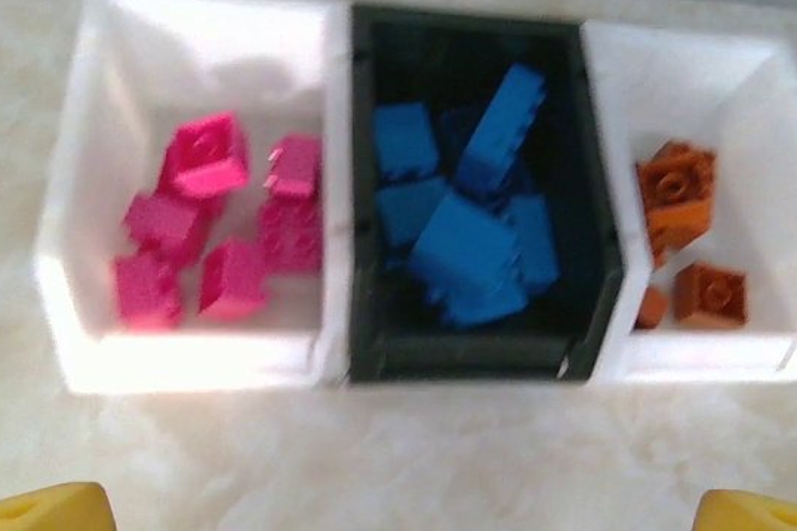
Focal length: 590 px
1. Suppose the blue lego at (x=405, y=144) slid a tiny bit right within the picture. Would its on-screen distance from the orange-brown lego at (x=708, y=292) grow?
No
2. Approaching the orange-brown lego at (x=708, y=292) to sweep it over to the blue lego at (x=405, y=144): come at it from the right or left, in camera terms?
Right
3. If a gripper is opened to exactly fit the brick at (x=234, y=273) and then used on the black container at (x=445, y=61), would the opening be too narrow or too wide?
Too narrow
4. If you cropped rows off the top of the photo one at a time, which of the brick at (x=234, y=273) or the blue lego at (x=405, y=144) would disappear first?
The blue lego
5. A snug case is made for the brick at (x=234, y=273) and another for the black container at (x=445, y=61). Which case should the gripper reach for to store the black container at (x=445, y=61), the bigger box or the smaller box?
The bigger box
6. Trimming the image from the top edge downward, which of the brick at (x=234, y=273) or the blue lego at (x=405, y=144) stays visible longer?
The brick
